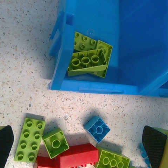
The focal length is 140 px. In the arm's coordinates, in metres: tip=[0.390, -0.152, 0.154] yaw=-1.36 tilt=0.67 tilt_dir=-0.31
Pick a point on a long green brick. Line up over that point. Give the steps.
Long green brick: pixel (29, 139)
Spot straight below the gripper: (46, 112)
Error right in the picture ≈ -0.025 m
Error up in the picture ≈ -0.040 m
Picture right, in the arm's axes = (cos(yaw), sin(yaw)) = (cos(-1.36), sin(-1.36)) = (0.209, -0.978)
Picture up, in the arm's axes = (-sin(yaw), cos(yaw)) = (0.978, 0.209)
Move = error right × picture right + error up × picture up = -0.025 × (0.209, -0.978) + (-0.040) × (0.978, 0.209) = (-0.044, 0.016) m
New position = tip + move = (0.390, -0.152) + (-0.044, 0.016) = (0.346, -0.136) m
Length of the move = √((-0.044)² + 0.016²) = 0.047 m
Lined up before the move (within 0.02 m)? 0.047 ≥ 0.02, so no
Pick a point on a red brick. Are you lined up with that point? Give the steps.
Red brick: pixel (73, 157)
Spot straight below the gripper: (46, 112)
Error right in the picture ≈ 0.037 m
Error up in the picture ≈ -0.065 m
Picture right, in the arm's axes = (cos(yaw), sin(yaw)) = (cos(-1.36), sin(-1.36)) = (0.209, -0.978)
Picture up, in the arm's axes = (-sin(yaw), cos(yaw)) = (0.978, 0.209)
Move = error right × picture right + error up × picture up = 0.037 × (0.209, -0.978) + (-0.065) × (0.978, 0.209) = (-0.056, -0.050) m
New position = tip + move = (0.390, -0.152) + (-0.056, -0.050) = (0.334, -0.202) m
Length of the move = √((-0.056)² + (-0.050)²) = 0.075 m
Lined up (within 0.02 m)? 0.075 ≥ 0.02, so no
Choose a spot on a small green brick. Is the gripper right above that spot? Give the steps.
Small green brick: pixel (55, 141)
Spot straight below the gripper: (46, 112)
Error right in the picture ≈ 0.014 m
Error up in the picture ≈ -0.045 m
Picture right, in the arm's axes = (cos(yaw), sin(yaw)) = (cos(-1.36), sin(-1.36)) = (0.209, -0.978)
Picture up, in the arm's axes = (-sin(yaw), cos(yaw)) = (0.978, 0.209)
Move = error right × picture right + error up × picture up = 0.014 × (0.209, -0.978) + (-0.045) × (0.978, 0.209) = (-0.041, -0.023) m
New position = tip + move = (0.390, -0.152) + (-0.041, -0.023) = (0.349, -0.175) m
Length of the move = √((-0.041)² + (-0.023)²) = 0.047 m
Lined up (within 0.02 m)? 0.047 ≥ 0.02, so no
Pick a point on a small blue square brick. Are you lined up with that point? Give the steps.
Small blue square brick: pixel (97, 129)
Spot straight below the gripper: (46, 112)
Error right in the picture ≈ 0.086 m
Error up in the picture ≈ -0.031 m
Picture right, in the arm's axes = (cos(yaw), sin(yaw)) = (cos(-1.36), sin(-1.36)) = (0.209, -0.978)
Picture up, in the arm's axes = (-sin(yaw), cos(yaw)) = (0.978, 0.209)
Move = error right × picture right + error up × picture up = 0.086 × (0.209, -0.978) + (-0.031) × (0.978, 0.209) = (-0.012, -0.091) m
New position = tip + move = (0.390, -0.152) + (-0.012, -0.091) = (0.378, -0.243) m
Length of the move = √((-0.012)² + (-0.091)²) = 0.092 m
Lined up (within 0.02 m)? 0.092 ≥ 0.02, so no
